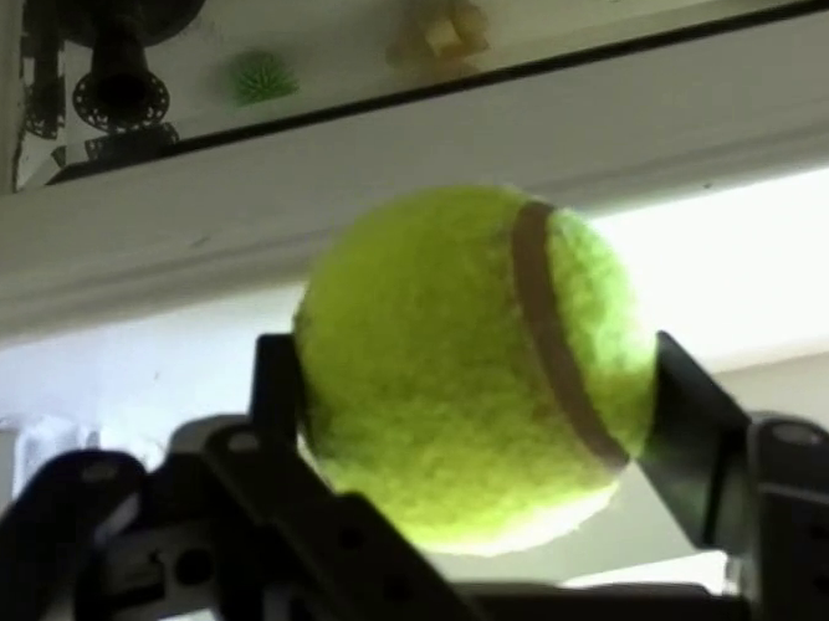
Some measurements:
- the green tennis ball seen at (474, 339) width (real): 55 mm
- depth of the green tennis ball seen at (474, 339): 135 mm
